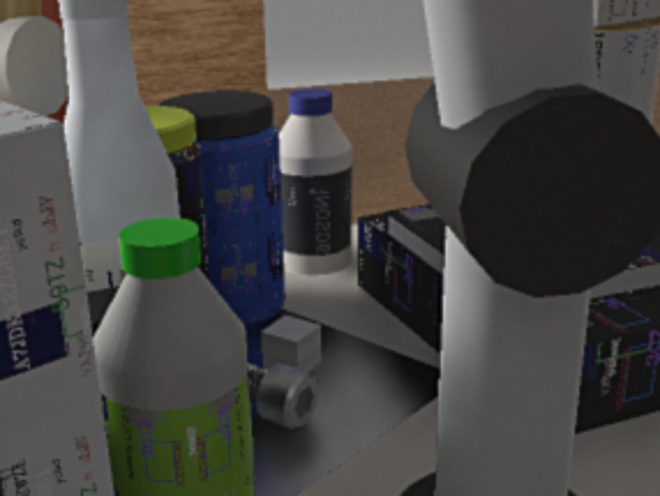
1. From this vantage point, how far off is the bottle at (176, 414)? (in cm) Digits only.
32.9
2. Give me the depth of the point at (245, 372). (in cm) Digits only.
35.2
3. From where this photo was taken, how far away is the block at (291, 344)? (in cm) Digits only.
51.3
4. what depth is the bolt at (282, 395) at
(in cm) Digits only.
45.8
5. Along the viewing direction, how far away is the point at (81, 342)? (in cm) Digits only.
28.9
6. What's the range from the camera to the point at (95, 273)? (in cm) Digits only.
41.8
7. From the camera's point of view, which is nearer: the point at (171, 469) or the point at (548, 215)?
point at (548, 215)
8. Please report the distance between the lens and the point at (527, 407). (in cm) Digits only.
30.7
